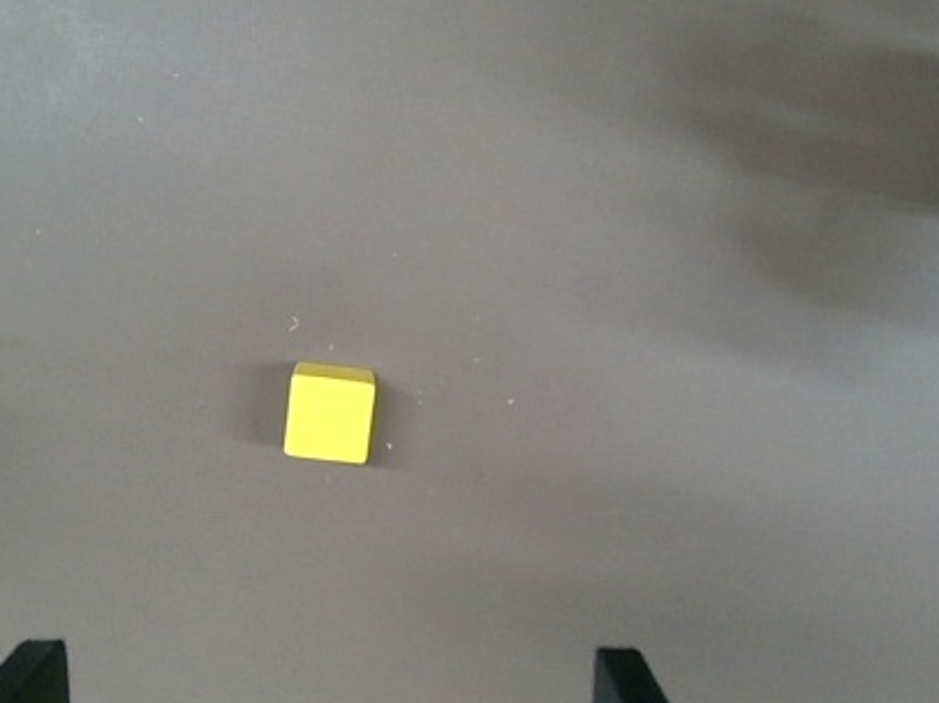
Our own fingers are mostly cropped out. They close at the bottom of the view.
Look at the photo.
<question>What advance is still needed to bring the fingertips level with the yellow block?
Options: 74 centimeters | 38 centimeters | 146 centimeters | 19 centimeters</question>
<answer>38 centimeters</answer>
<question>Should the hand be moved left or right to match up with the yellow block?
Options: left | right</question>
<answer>left</answer>
